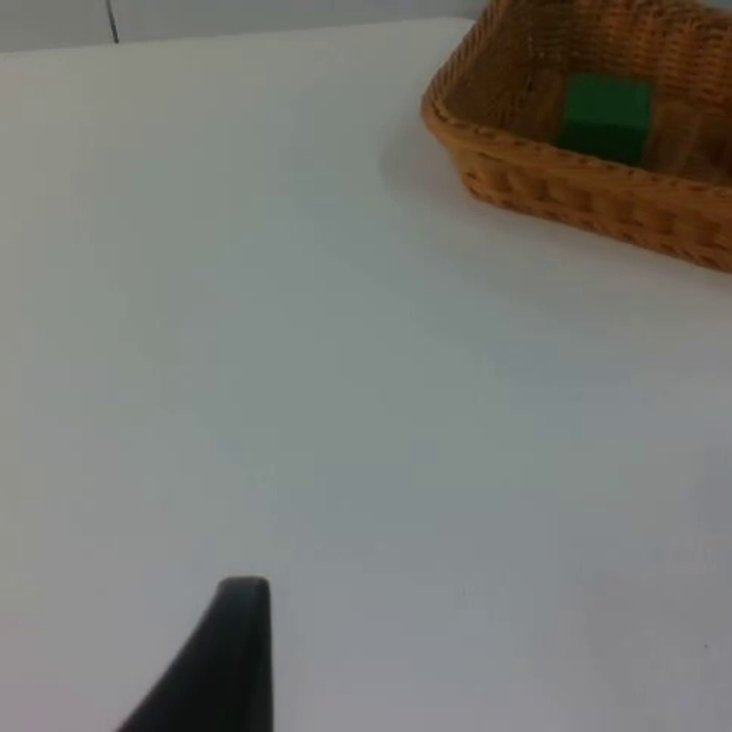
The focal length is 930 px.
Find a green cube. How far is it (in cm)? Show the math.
Pixel: (606, 107)
Endpoints: (564, 110), (648, 125)
Size in pixels = sqrt((648 - 564)**2 + (125 - 110)**2) = 85 px
Real size ~ 4.8 cm
Distance from the camera = focal length * real size / size in pixels = 930 * 4.8 / 85 = 52.5 cm
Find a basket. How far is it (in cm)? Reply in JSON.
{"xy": [494, 99], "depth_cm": 62.5}
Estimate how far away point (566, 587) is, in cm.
42.7
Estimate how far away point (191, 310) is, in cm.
54.9
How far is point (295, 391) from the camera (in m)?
0.51
